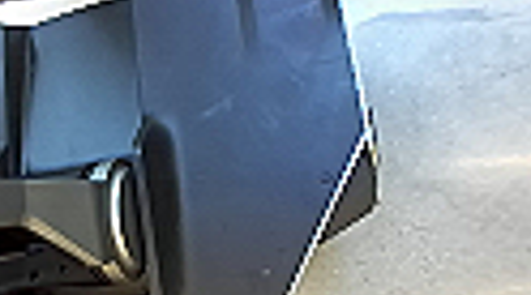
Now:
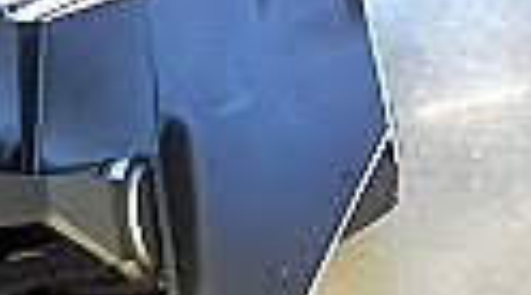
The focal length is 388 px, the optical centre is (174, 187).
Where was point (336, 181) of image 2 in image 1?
[315, 182]
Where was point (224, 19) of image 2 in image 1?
[206, 23]
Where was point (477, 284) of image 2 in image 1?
[461, 283]
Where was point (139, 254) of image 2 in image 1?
[122, 257]
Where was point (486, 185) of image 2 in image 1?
[468, 186]
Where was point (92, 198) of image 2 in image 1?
[72, 202]
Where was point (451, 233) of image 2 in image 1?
[435, 232]
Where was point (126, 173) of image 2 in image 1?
[108, 176]
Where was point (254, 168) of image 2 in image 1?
[236, 171]
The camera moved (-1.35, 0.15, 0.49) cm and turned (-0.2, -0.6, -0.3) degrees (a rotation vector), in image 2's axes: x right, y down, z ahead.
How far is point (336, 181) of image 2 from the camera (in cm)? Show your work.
Match in image 1: (315, 182)
Lens distortion: small
With the camera's turn undone = (315, 182) rotated by (0.2, 0.6, 0.3) degrees = (320, 181)
Shift in x = 320 - 336 = -16 px
Pixels from centre = 320 - 174 = 146 px
Depth = (focal length × move right - pixels from centre × move ahead) / shift = (388 × (-1.35) - 146 × 0.49) / (-16) = (-523.8 - 71.54) / (-16) = -595.34 / (-16) = 37.2 cm
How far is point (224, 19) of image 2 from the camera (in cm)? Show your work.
Match in image 1: (206, 23)
Lens distortion: small
With the camera's turn undone = (206, 23) rotated by (0.2, 0.6, 0.3) degrees = (211, 21)
Shift in x = 211 - 224 = -13 px
Pixels from centre = 211 - 174 = 37 px
Depth = (focal length × move right - pixels from centre × move ahead) / shift = (388 × (-1.35) - 37 × 0.49) / (-13) = (-523.8 - 18.13) / (-13) = -541.93 / (-13) = 41.7 cm
